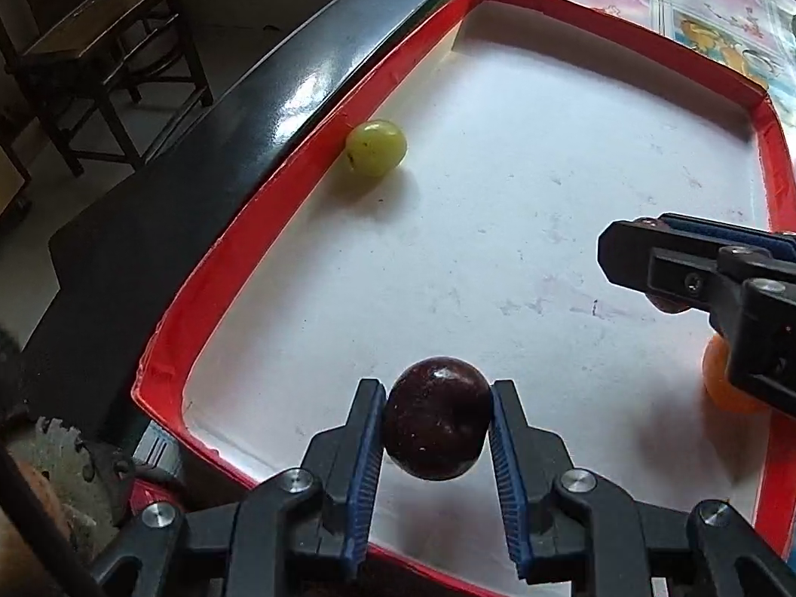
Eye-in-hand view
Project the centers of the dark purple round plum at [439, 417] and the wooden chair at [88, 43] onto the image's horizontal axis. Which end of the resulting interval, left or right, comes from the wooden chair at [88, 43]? left
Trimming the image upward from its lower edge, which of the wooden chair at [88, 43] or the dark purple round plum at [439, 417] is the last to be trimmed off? the wooden chair
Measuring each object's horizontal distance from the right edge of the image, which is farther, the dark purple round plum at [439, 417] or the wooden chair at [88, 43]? the wooden chair
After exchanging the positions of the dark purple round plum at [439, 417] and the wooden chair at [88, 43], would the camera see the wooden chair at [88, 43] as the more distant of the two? no
